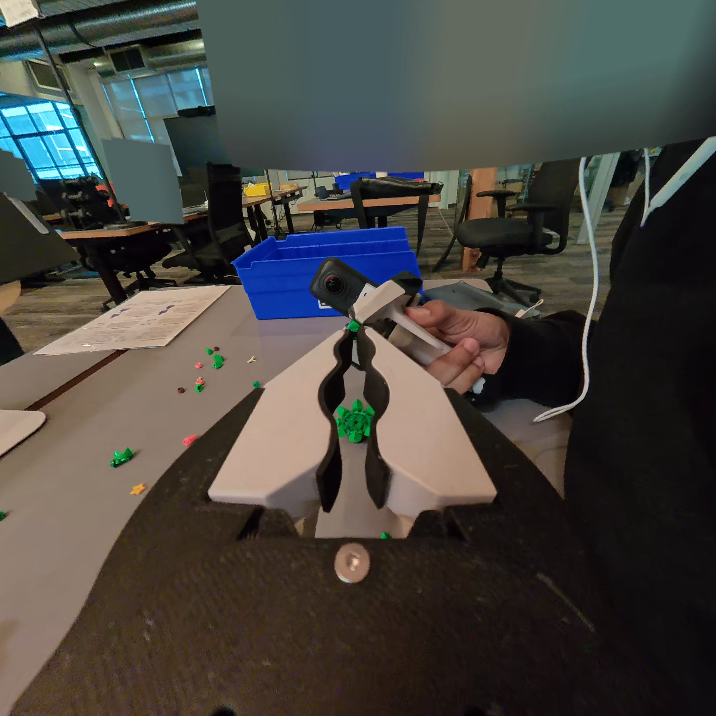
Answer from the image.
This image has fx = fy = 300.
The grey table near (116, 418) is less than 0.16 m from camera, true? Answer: no
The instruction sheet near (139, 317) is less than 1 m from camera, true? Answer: yes
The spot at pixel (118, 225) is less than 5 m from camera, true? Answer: yes
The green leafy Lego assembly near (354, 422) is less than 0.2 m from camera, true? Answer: no
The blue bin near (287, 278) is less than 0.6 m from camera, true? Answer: yes
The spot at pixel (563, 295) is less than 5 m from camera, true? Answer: yes
